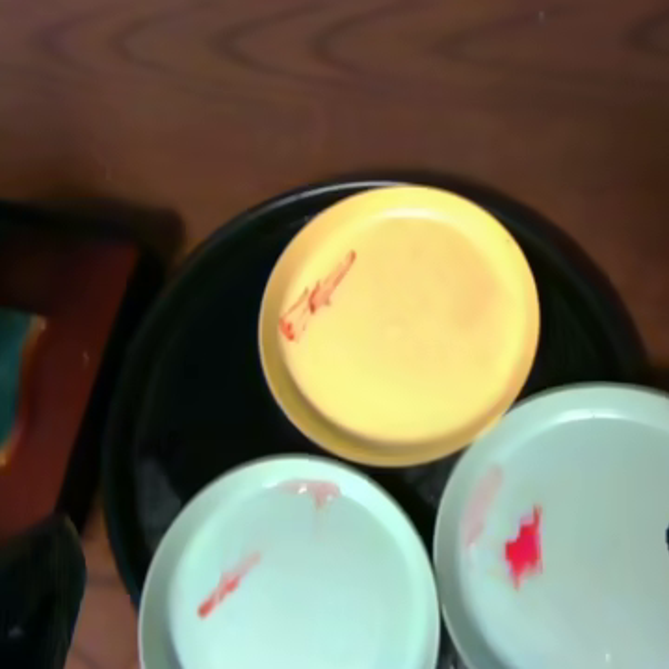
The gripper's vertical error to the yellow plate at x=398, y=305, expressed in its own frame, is 3in down.
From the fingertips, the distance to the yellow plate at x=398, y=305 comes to 13in.
